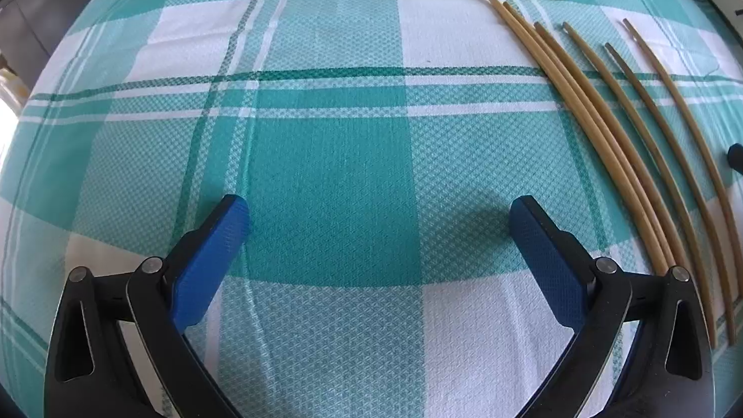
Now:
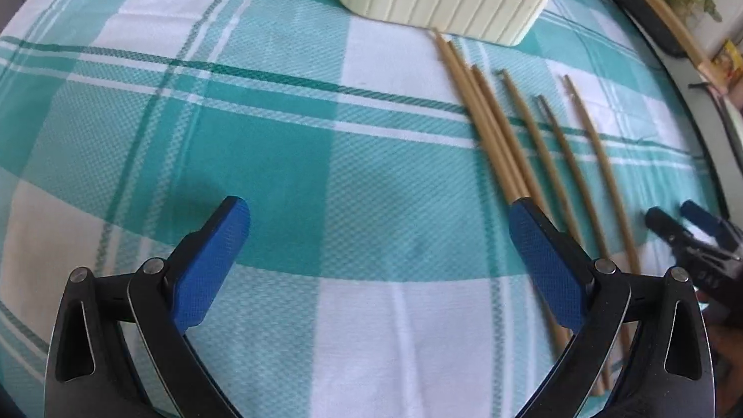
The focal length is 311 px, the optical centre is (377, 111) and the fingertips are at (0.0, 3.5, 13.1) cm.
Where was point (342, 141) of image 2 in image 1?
[419, 127]
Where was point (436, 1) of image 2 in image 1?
out of view
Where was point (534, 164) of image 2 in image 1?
[619, 116]
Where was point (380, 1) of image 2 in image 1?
out of view
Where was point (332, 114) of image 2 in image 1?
[403, 99]
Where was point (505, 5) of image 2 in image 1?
out of view
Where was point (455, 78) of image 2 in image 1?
[521, 39]
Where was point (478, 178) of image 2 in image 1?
[569, 142]
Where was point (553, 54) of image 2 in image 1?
[606, 0]
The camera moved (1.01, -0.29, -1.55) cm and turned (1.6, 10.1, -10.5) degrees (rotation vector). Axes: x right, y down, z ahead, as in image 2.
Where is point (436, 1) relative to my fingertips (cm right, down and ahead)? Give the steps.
Same point in image 1: out of view, so can't triangulate
Depth by eye ~ 19.7 cm
Right of the camera ~ 4.0 cm
Down from the camera ~ -7.4 cm
From the fingertips = (right, down, depth) - fingertips = (4.0, -7.4, 19.7) - (0.0, 3.5, 13.1) = (4.0, -10.9, 6.6) cm
Would closing now pinch that exact spot? no
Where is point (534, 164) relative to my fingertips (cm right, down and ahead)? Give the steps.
Same point in image 1: (619, 116)
Lens distortion: too large to triangulate
Depth by eye ~ 16.9 cm
Right of the camera ~ 9.5 cm
Down from the camera ~ 3.2 cm
From the fingertips = (right, down, depth) - fingertips = (9.5, 3.2, 16.9) - (0.0, 3.5, 13.1) = (9.5, -0.3, 3.8) cm
Would closing now pinch that exact spot? no
